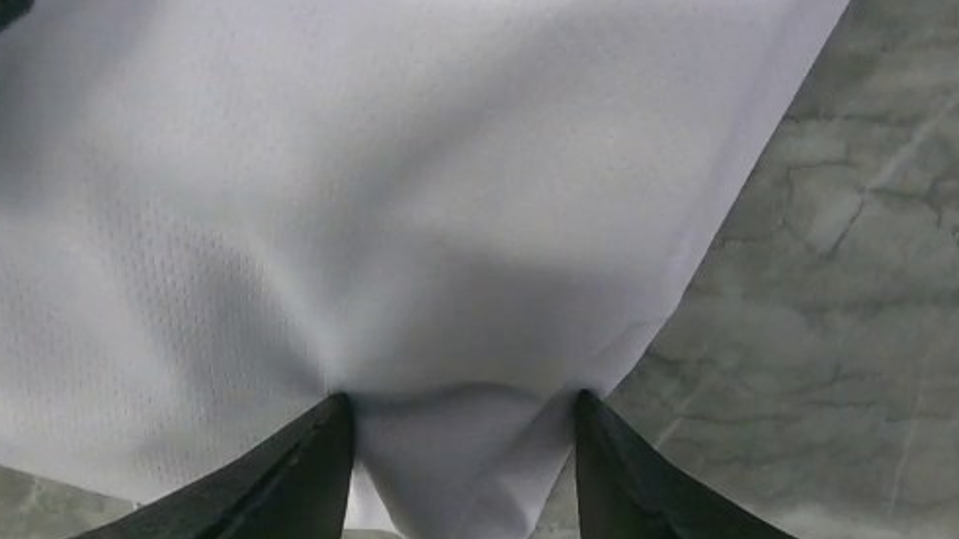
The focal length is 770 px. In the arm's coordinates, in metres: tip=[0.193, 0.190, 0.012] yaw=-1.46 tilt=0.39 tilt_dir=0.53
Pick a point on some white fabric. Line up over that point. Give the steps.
White fabric: pixel (401, 135)
Where the gripper would land: (465, 404)
Offset right in the image: about -0.010 m
Offset up in the image: about 0.053 m
Image right, in the arm's axes = (cos(yaw), sin(yaw)) = (cos(-1.46), sin(-1.46)) = (0.111, -0.994)
Image up, in the arm's axes = (-sin(yaw), cos(yaw)) = (0.994, 0.111)
Move = offset right * image right + offset up * image up = -0.010 * (0.111, -0.994) + 0.053 * (0.994, 0.111) = (0.052, 0.016) m
New position = tip + move = (0.193, 0.190) + (0.052, 0.016) = (0.245, 0.206) m
Distance to move = sqrt(0.052^2 + 0.016^2) = 0.054 m
Already lined up (within 0.02 m)? 0.054 >= 0.02, so no
